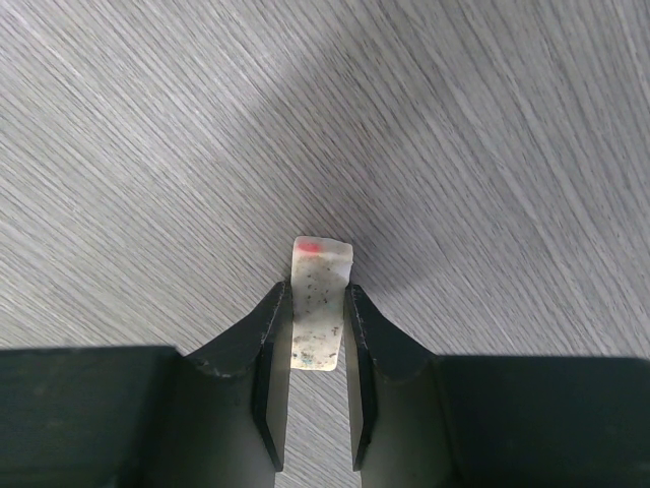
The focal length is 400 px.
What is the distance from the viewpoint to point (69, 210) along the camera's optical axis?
0.443ft

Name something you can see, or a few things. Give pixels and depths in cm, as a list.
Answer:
- speckled white eraser [321, 266]: 13.6 cm

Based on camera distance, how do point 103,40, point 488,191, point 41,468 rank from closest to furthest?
point 41,468 → point 103,40 → point 488,191

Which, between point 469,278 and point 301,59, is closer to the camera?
point 301,59

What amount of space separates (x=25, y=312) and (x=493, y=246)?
18.3 cm

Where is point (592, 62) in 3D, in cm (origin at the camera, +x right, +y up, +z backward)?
(7.7, 5.3, -11.5)

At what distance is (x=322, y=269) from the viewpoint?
13.7cm

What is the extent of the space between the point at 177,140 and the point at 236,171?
0.066 feet

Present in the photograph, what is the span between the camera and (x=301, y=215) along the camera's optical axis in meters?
0.137

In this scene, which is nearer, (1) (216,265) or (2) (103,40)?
(2) (103,40)

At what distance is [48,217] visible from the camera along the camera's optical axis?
13.6cm

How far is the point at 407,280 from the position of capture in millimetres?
151

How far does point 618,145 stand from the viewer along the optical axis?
12.7 cm

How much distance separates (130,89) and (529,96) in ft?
0.391

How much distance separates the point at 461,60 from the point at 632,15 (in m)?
0.047

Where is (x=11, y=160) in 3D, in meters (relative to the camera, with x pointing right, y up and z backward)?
(-0.101, 0.027, -0.126)

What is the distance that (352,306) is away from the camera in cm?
11.9

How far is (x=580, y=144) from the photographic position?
127 mm
